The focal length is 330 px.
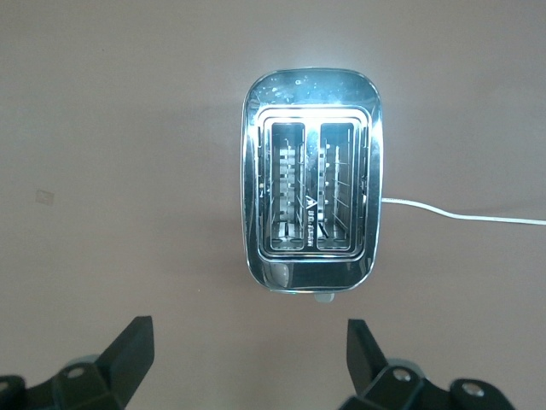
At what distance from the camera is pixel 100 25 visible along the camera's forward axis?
1.685 feet

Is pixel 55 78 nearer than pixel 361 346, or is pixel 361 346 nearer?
pixel 361 346

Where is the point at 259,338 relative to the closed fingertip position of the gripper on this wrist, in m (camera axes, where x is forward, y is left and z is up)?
(0.422, 0.017, -0.175)

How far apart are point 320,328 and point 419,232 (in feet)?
0.780

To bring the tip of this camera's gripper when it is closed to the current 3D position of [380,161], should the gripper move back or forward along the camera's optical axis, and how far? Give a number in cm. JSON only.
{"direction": "forward", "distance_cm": 19.6}

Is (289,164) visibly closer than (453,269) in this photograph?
Yes

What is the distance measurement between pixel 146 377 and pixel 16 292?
27.4 centimetres

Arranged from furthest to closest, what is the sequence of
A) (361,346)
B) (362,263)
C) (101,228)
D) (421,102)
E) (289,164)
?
(101,228), (421,102), (289,164), (362,263), (361,346)

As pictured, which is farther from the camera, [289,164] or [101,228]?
[101,228]

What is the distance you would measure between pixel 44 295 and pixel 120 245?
0.168 meters

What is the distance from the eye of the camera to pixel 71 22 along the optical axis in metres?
0.513

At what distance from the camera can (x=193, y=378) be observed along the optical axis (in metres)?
0.599

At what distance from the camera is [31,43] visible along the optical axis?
0.519m

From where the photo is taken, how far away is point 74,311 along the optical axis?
0.581m

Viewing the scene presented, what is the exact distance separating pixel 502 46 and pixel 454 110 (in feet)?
0.386

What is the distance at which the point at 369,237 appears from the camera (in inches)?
14.66

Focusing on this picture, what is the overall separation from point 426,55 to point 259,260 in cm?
41.6

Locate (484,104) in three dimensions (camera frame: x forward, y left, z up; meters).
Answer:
(0.523, -0.334, 0.162)

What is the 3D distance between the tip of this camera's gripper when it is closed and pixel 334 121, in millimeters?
252

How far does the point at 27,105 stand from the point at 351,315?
0.644m

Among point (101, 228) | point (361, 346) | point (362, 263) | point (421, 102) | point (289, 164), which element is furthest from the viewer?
point (101, 228)

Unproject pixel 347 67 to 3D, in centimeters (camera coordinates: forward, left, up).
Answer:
(51.7, -11.4, 21.9)

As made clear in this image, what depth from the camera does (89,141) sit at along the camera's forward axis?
539 millimetres

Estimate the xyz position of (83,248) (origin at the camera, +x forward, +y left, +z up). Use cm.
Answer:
(56.4, 33.1, -7.3)

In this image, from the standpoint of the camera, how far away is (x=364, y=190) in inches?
14.46

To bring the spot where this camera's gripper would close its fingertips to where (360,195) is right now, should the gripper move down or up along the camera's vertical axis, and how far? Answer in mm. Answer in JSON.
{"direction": "up", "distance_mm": 72}

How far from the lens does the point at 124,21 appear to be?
512mm
